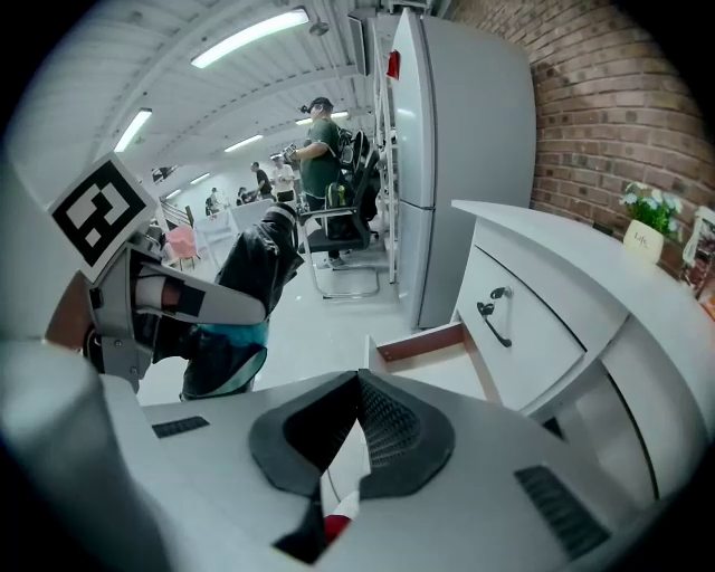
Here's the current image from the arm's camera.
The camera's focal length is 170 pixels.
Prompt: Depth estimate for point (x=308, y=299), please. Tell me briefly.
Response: The z-distance from the camera to point (x=308, y=299) is 129.9 cm.

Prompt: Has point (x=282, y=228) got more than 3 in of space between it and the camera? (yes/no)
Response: Yes.

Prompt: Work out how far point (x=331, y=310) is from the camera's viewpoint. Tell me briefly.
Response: The distance from the camera to point (x=331, y=310) is 117.6 cm.

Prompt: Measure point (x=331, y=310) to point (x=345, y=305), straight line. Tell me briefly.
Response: Taking depth into account, point (x=331, y=310) and point (x=345, y=305) are 11.0 cm apart.

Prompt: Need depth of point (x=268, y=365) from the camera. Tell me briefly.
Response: The camera is separated from point (x=268, y=365) by 82.1 cm.

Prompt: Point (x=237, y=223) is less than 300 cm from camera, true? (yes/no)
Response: Yes.

